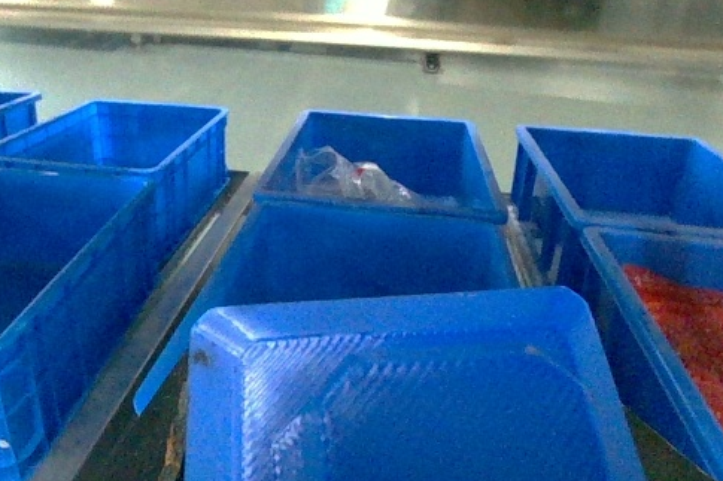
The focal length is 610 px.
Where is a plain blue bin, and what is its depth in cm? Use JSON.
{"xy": [443, 423], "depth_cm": 6.2}
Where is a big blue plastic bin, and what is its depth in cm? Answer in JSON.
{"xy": [103, 125], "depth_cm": 128.4}
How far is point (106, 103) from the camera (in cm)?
126.9
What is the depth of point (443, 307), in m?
0.066
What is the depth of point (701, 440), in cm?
44.3
